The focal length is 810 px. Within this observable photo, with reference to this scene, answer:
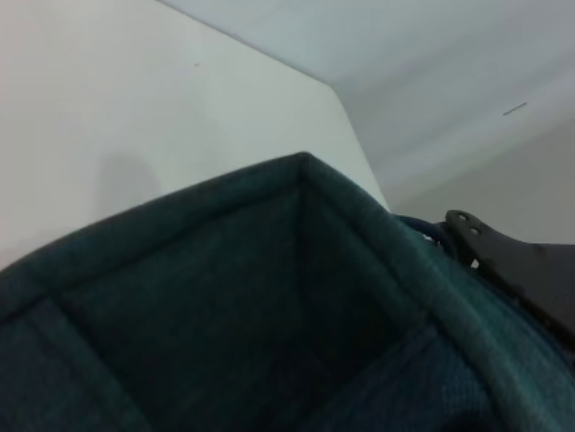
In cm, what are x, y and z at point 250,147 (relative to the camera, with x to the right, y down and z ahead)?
(-2.9, -5.4, 64.5)

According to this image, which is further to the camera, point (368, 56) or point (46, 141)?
point (368, 56)

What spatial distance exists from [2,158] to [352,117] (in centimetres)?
67.8

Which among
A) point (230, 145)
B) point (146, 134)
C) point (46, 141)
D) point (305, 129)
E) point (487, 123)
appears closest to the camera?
point (46, 141)

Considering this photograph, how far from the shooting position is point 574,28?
0.983m

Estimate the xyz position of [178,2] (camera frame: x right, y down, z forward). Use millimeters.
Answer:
(-82, -162, 612)

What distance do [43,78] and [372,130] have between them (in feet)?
2.298

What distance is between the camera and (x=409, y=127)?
3.752 ft

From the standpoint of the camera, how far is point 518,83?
1.119 metres

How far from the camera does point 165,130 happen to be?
53.0cm

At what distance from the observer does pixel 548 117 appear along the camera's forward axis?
1.361 m

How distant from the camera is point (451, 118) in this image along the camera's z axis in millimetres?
1170

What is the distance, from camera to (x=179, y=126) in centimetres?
55.3

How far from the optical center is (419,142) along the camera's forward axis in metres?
1.227

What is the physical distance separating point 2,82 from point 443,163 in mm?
1078

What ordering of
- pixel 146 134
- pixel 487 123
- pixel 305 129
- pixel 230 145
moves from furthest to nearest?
pixel 487 123 → pixel 305 129 → pixel 230 145 → pixel 146 134

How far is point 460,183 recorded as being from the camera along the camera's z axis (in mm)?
1521

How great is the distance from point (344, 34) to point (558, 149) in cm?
81.0

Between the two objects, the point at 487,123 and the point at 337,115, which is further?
the point at 487,123

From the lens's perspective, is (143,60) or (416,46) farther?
(416,46)

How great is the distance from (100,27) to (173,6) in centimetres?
11.2

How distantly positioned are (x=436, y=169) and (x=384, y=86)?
50.7 centimetres

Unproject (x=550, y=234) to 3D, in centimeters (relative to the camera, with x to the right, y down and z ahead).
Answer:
(47.5, 3.4, 147.1)
